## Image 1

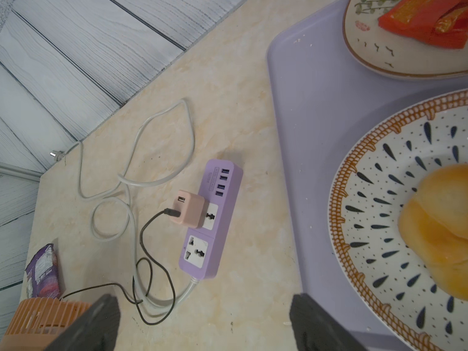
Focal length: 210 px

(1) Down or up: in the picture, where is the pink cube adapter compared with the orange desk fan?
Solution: Up.
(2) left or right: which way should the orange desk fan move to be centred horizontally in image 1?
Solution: Right.
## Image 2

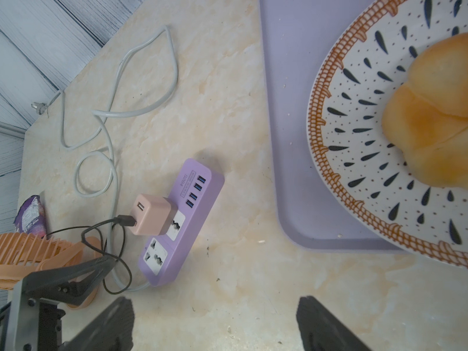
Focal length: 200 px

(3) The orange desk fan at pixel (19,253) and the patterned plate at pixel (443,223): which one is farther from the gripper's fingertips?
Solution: The orange desk fan.
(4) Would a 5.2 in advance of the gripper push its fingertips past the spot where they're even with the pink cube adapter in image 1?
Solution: No.
